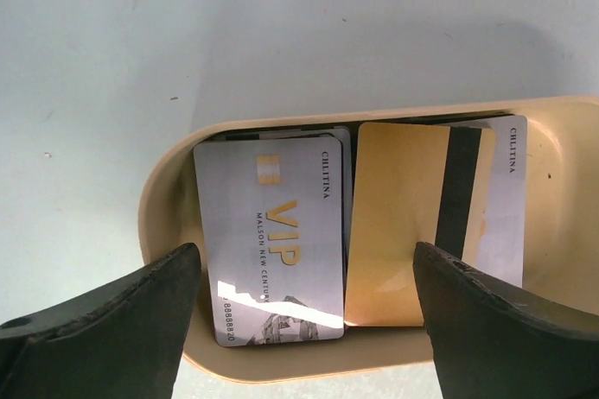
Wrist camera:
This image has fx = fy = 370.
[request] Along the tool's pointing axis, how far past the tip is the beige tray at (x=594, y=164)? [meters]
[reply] Something like 0.033 meters.
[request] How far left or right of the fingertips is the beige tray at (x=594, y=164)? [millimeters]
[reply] Maybe 123 millimeters right.
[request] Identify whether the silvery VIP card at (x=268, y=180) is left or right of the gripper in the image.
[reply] Left for the silvery VIP card at (x=268, y=180).
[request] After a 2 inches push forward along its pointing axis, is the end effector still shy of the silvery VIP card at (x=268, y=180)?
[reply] No.
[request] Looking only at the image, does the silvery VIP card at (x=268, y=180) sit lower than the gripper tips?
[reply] No.
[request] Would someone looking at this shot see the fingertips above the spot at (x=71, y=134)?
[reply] No.
